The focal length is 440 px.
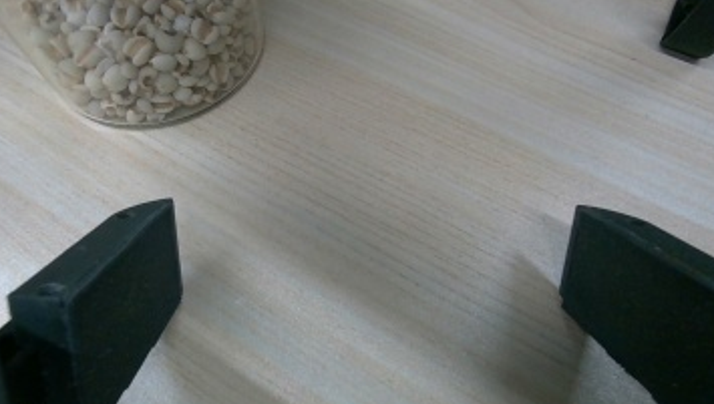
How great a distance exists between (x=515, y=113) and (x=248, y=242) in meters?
0.082

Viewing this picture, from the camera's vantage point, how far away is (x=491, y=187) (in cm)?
11.4

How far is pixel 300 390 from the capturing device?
0.294 ft

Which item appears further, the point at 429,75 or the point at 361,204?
the point at 429,75

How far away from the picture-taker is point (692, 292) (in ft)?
0.212

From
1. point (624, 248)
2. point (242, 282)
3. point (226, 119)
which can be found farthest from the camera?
point (226, 119)

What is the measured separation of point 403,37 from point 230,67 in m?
0.056

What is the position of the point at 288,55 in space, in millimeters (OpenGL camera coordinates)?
(-21, 45, -132)

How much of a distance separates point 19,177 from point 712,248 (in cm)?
17.4

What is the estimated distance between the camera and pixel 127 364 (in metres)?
0.065

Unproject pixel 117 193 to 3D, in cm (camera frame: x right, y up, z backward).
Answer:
(-6.1, 0.2, -10.7)

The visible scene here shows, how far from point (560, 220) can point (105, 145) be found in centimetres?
12.0

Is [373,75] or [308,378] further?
[373,75]

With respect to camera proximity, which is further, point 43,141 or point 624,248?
point 43,141

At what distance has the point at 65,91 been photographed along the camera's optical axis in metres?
0.109

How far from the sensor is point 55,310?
2.01 inches

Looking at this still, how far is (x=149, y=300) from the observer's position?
7.1 centimetres

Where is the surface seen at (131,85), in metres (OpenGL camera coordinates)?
(-0.055, 0.029, -0.103)

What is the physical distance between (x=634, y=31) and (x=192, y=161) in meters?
0.143

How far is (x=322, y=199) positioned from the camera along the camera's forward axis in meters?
0.110

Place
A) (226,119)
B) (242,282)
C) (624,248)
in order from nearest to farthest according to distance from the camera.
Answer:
(624,248)
(242,282)
(226,119)

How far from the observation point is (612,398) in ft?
0.306

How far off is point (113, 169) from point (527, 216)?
107 mm
